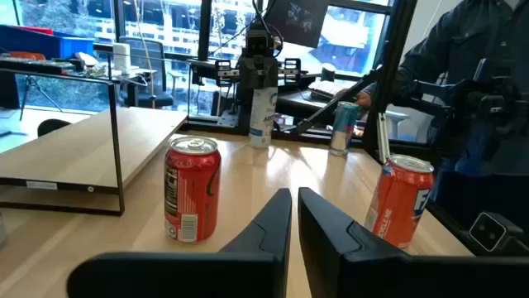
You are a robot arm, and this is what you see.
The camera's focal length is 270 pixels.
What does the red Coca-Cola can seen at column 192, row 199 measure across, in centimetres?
My estimate is 6.2cm.
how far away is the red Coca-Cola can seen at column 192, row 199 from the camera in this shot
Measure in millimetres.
Around 301mm.
